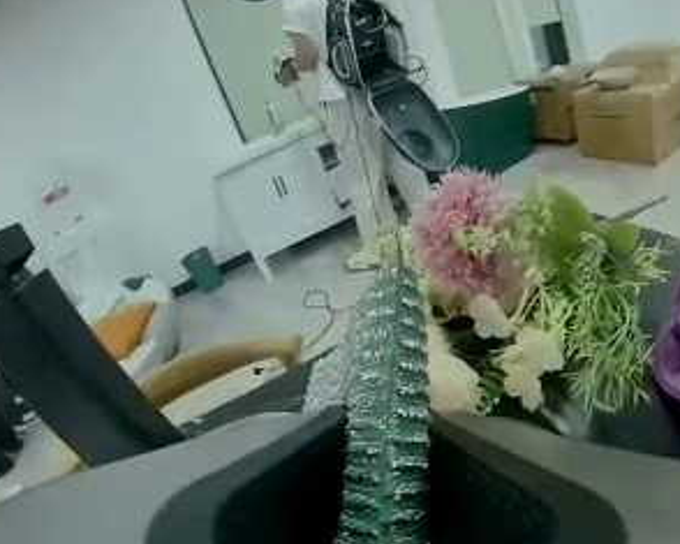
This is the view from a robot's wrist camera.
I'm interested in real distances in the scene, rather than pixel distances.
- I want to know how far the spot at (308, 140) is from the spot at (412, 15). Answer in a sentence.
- That's roughly 1.3 meters.
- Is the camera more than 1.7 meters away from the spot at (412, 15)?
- Yep
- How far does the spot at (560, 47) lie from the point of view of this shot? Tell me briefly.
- Looks like 2.7 meters.
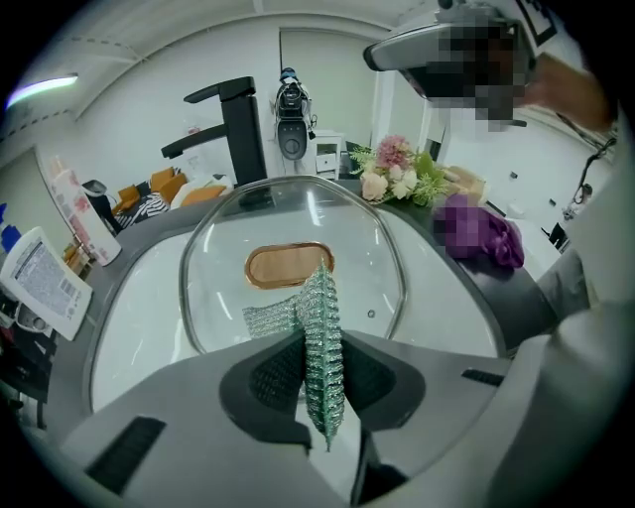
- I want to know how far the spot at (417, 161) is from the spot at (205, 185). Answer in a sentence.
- That's roughly 2.3 meters.
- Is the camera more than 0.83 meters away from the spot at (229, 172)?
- Yep
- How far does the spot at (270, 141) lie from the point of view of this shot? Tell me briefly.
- Looks like 1.6 meters.
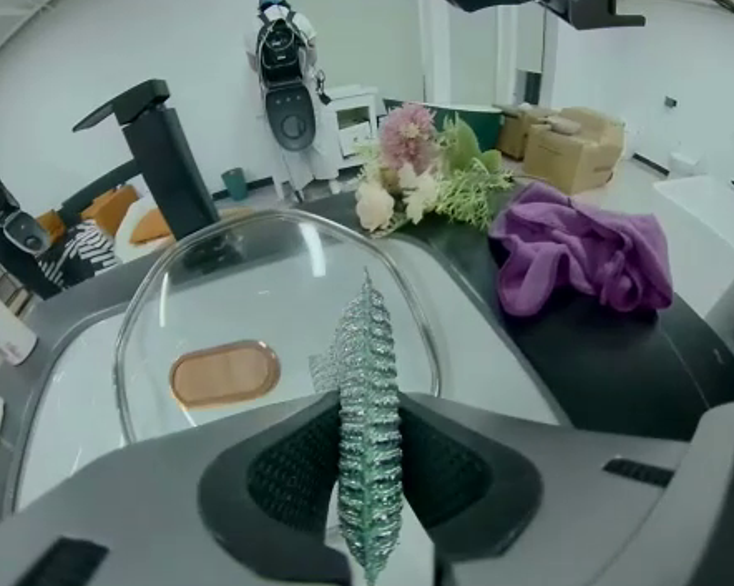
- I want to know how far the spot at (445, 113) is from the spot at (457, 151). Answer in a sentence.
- That's roughly 2.1 meters.
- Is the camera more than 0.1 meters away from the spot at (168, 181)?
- Yep
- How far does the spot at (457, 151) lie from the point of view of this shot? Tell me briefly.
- Looks like 0.2 meters.
